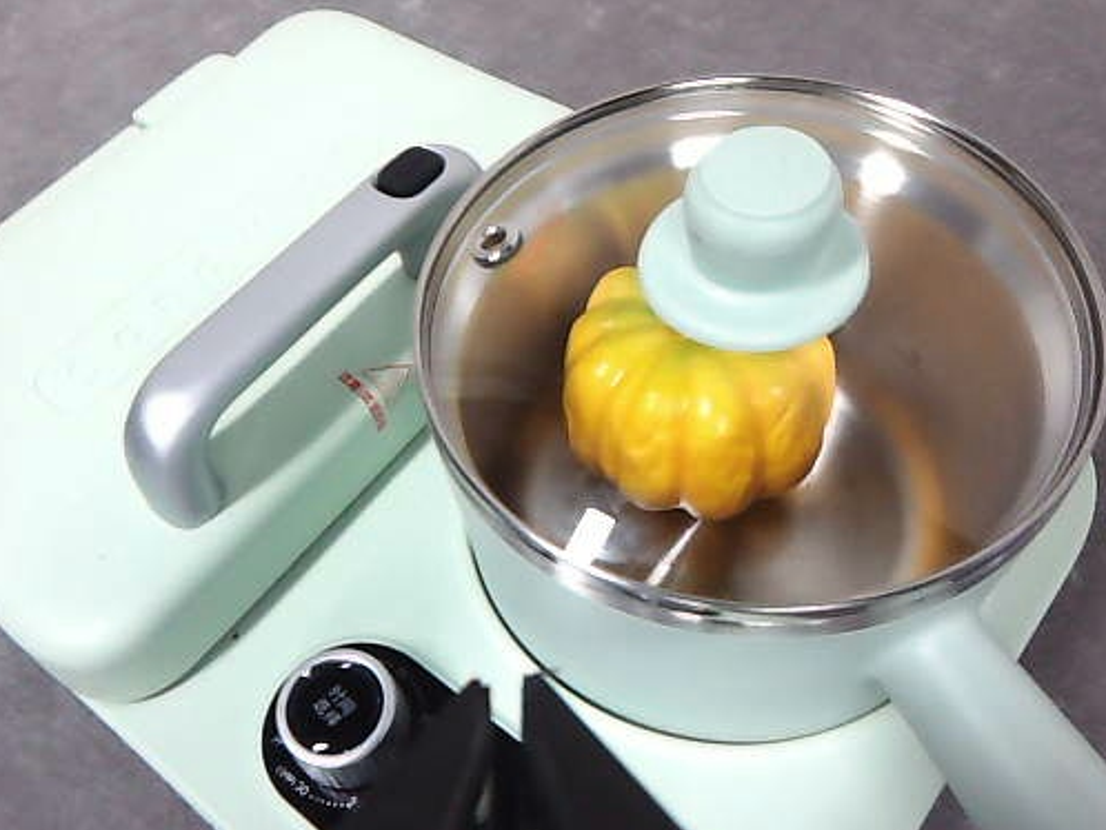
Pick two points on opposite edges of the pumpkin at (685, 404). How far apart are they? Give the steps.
Real size ≈ 7.7 cm
Edges: (564, 360), (819, 453)
Size in pixels = √((819 − 564)² + (453 − 360)²) = 271 px
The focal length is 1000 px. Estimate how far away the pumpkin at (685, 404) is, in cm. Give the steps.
Distance = focal length × real size / size in pixels = 1000 × 7.7 / 271 = 28.4 cm
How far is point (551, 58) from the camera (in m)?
0.521
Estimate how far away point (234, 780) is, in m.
0.280
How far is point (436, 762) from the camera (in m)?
0.098
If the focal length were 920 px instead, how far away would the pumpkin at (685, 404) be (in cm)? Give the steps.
Distance = focal length × real size / size in pixels = 920 × 7.7 / 271 = 26.1 cm
